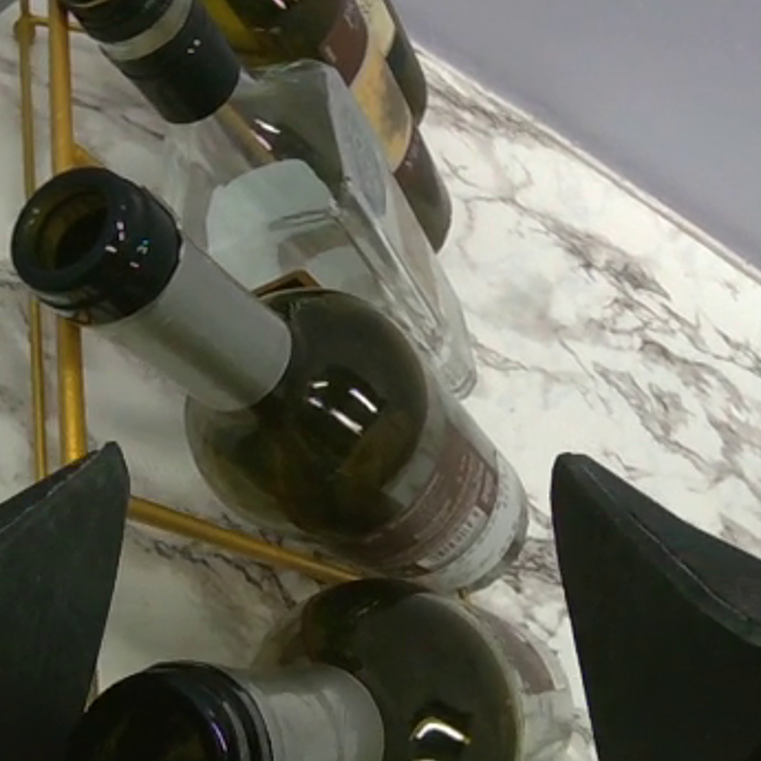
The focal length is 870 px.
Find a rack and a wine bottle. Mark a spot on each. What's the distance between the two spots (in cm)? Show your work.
Rack: pixel (54, 16), depth ≈ 21.6 cm
Wine bottle: pixel (323, 431), depth ≈ 23.1 cm
Gap across the image ≈ 12.5 cm
Depth gap = 23.1 - 21.6 = 1.5 cm
Straight-line distance = √(gap across the image² + depth gap²) = √(12.5² + 1.5²) = 12.6 cm
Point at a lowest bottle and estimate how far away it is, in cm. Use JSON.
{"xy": [387, 729], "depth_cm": 18.9}
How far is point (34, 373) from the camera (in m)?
0.386
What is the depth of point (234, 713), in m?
0.119
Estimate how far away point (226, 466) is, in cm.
23.7
